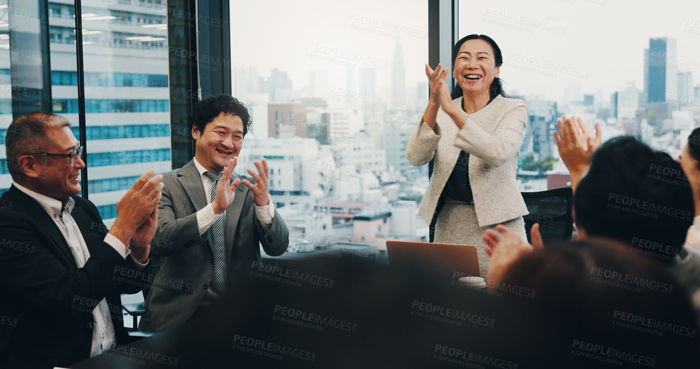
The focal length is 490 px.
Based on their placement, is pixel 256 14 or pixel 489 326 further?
pixel 256 14

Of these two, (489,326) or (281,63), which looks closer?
(489,326)

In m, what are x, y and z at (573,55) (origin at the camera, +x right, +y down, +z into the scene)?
(1.14, -0.66, 2.50)

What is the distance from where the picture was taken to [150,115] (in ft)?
11.2

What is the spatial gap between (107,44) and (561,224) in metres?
2.93

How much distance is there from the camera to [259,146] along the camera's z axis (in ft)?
11.0

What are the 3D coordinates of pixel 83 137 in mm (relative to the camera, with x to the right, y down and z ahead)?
(-1698, -302, 3127)

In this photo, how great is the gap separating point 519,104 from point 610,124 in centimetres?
68

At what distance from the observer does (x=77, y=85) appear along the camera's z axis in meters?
3.07

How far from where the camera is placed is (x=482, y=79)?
6.82ft

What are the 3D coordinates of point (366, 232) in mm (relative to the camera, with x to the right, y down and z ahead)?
(104, 293, 3006)

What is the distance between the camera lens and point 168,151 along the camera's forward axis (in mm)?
3486

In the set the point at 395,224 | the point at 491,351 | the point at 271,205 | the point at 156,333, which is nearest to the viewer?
the point at 491,351

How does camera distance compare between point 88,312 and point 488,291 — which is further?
point 88,312

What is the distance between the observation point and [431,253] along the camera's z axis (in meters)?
1.51

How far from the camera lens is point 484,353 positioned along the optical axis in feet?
1.77

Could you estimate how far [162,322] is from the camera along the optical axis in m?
1.88

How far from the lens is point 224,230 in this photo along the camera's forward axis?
2.07 m

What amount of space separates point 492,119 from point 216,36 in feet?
7.53

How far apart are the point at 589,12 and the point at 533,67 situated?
0.37m

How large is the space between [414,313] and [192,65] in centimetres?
326

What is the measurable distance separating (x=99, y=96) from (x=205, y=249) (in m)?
1.76

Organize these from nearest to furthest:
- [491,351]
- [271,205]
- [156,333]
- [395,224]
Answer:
[491,351]
[156,333]
[271,205]
[395,224]
